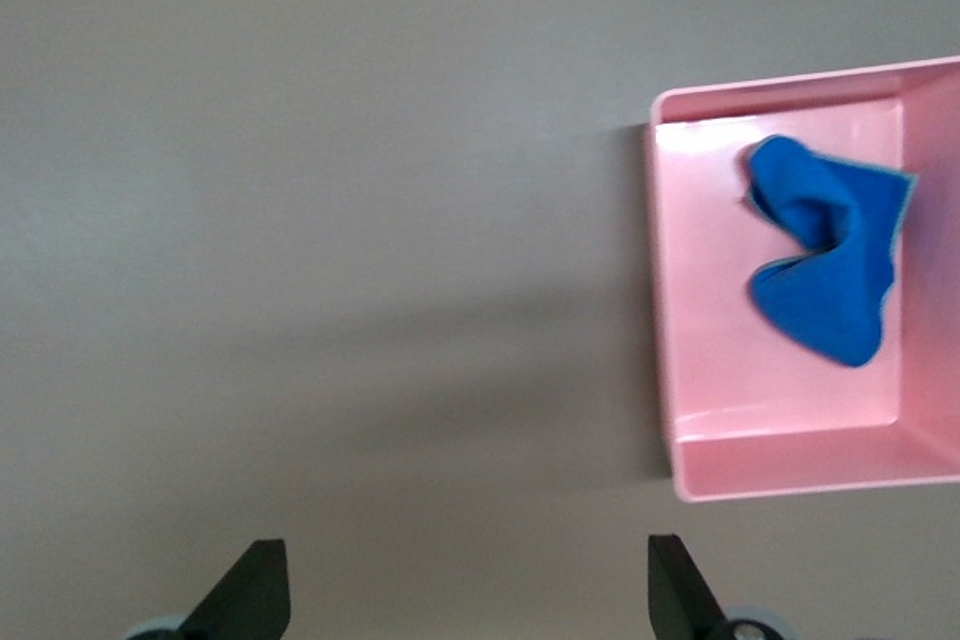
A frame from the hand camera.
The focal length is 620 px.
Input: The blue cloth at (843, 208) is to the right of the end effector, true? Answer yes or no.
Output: yes
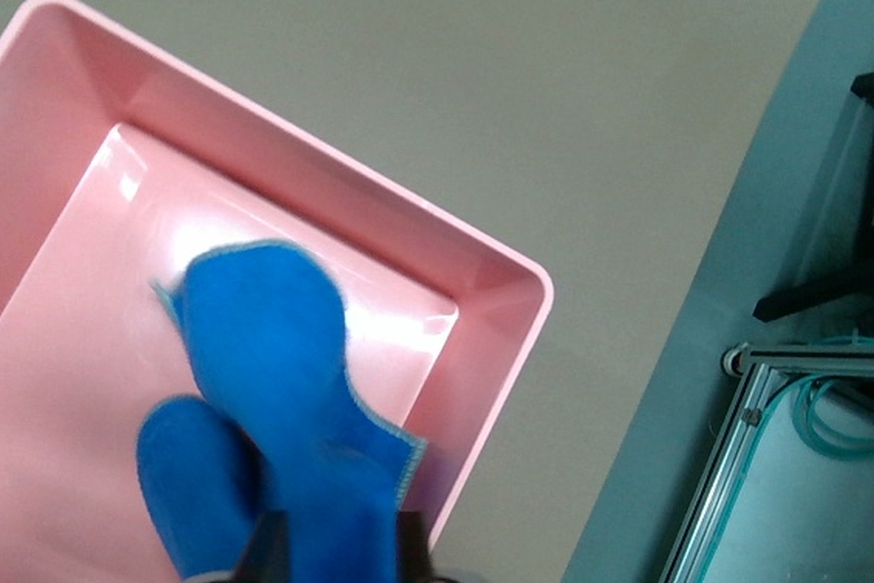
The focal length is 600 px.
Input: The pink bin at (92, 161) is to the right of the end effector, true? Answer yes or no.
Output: no
